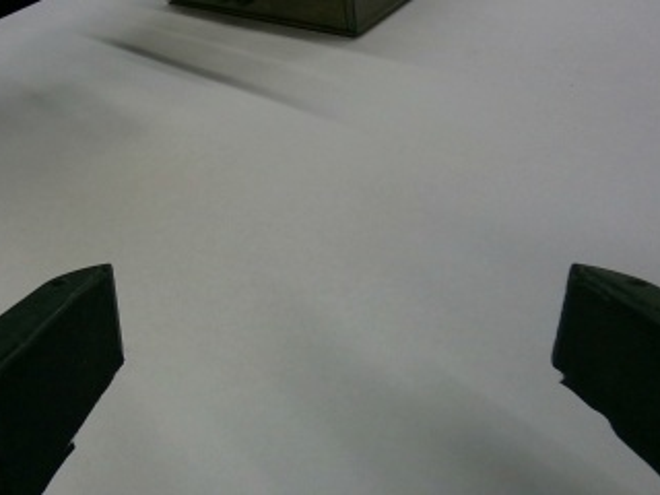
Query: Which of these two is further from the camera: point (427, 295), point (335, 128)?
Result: Point (335, 128)
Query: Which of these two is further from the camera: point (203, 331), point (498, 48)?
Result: Point (498, 48)
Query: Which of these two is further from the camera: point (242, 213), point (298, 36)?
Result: Point (298, 36)
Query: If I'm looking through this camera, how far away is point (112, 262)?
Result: Approx. 18.9 centimetres
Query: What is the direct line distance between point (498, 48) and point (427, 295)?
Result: Approx. 18.0 centimetres
